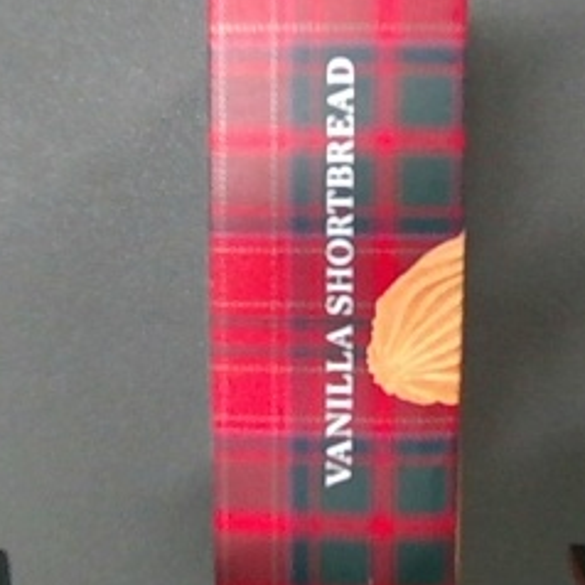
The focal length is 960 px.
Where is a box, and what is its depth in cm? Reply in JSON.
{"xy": [337, 8], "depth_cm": 14.4}
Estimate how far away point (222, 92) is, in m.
0.146
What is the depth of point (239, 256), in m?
0.149
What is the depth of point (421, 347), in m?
0.150
